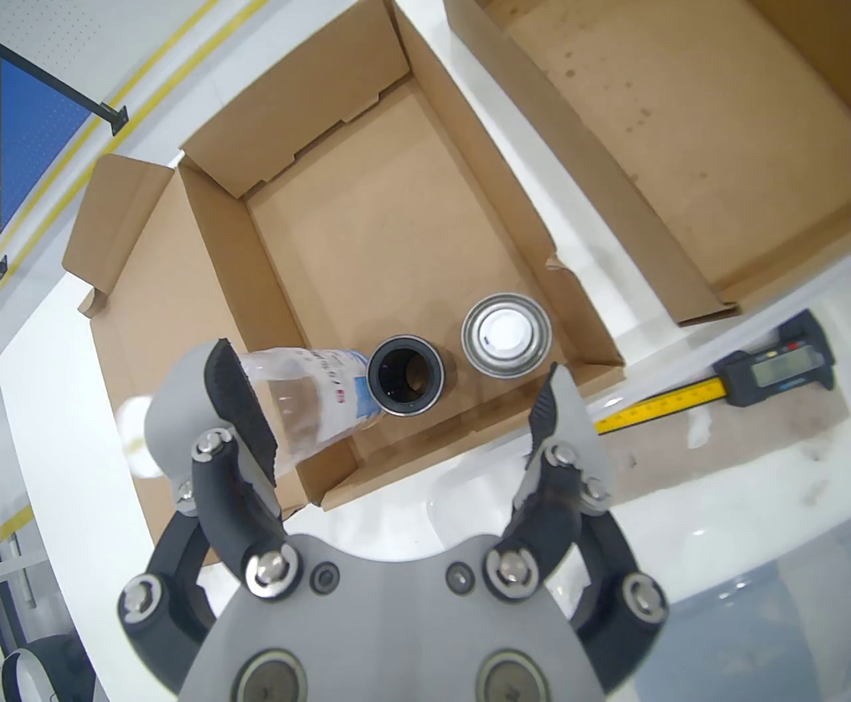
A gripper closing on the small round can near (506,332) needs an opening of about 4 centimetres.
